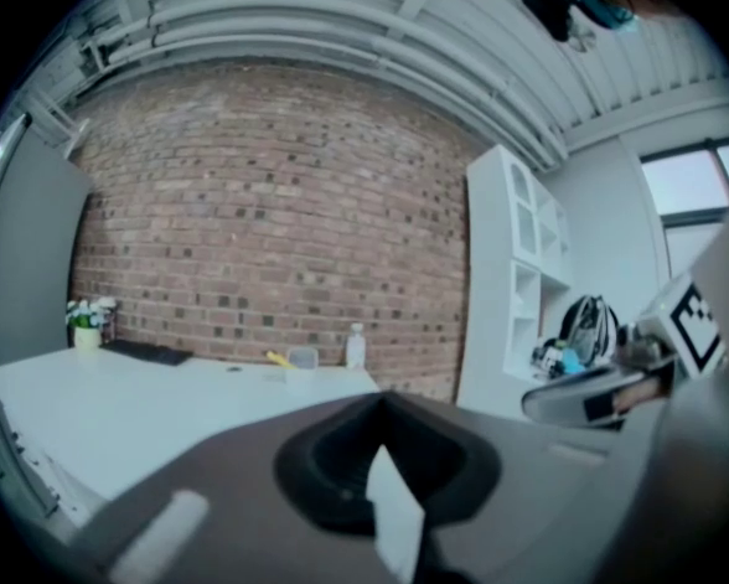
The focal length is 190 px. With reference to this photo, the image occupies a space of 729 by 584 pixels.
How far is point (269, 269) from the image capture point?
67.2cm

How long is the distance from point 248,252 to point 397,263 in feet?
2.018

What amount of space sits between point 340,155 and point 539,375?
1.313 m

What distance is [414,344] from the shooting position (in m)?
0.843

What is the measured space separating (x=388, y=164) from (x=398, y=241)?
41.4 centimetres

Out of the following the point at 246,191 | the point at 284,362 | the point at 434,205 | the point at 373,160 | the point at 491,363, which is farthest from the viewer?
the point at 434,205

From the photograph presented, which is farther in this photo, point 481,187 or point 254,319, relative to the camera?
point 481,187

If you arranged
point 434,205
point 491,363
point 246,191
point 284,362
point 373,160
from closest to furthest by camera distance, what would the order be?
point 284,362, point 246,191, point 491,363, point 373,160, point 434,205

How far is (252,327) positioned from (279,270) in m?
0.238

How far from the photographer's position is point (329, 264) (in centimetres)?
74.1

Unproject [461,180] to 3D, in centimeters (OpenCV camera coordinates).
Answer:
(59.9, -71.2, 99.4)

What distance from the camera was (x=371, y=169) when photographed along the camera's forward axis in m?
0.811

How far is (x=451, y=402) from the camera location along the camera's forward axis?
0.906m

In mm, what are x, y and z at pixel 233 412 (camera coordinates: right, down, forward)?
(-294, 261, 324)

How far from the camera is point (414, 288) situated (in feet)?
2.797

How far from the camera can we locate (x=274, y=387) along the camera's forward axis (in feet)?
1.569

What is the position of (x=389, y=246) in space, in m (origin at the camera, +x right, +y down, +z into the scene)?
(0.113, -0.207, 0.823)

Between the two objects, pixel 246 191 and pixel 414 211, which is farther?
pixel 414 211

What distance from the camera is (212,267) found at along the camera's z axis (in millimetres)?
606

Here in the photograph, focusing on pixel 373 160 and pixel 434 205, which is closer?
pixel 373 160

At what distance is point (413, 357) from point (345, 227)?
0.668 metres

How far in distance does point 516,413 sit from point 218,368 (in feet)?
3.736

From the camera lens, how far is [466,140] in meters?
1.056
